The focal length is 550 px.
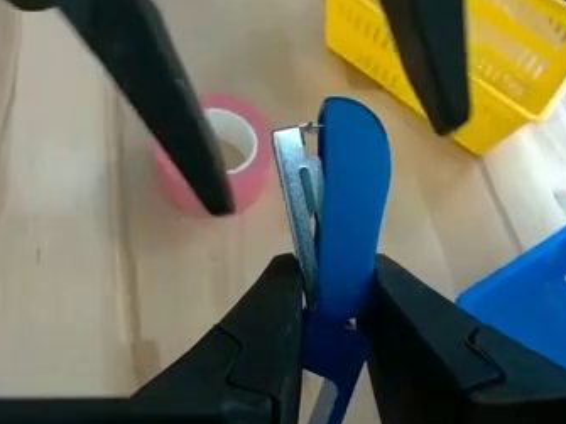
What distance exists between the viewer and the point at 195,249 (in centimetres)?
27.3

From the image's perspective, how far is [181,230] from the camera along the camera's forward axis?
277mm

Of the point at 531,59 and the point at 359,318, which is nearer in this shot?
the point at 359,318

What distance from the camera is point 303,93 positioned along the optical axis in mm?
338

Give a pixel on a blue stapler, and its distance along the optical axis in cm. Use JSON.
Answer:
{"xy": [340, 212], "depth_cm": 9.8}

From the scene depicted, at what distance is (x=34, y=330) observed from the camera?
240 mm

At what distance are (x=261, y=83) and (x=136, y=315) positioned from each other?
16.0 cm

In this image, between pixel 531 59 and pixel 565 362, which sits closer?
pixel 565 362

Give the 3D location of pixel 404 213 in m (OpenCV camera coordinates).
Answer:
(0.068, 0.001, 0.306)

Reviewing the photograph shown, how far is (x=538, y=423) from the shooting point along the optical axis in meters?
0.050

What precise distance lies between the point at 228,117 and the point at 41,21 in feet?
0.463

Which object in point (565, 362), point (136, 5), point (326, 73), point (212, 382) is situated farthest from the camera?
point (326, 73)

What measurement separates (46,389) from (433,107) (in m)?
0.203

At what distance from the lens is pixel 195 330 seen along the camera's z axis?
9.95 inches

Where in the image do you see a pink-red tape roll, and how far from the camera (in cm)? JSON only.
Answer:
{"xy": [254, 179], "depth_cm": 27.4}

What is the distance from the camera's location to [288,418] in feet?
0.211

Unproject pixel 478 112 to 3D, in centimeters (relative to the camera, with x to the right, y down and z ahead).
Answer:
(11.0, -5.6, 30.6)

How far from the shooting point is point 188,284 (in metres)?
0.263

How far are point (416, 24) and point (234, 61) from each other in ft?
0.860
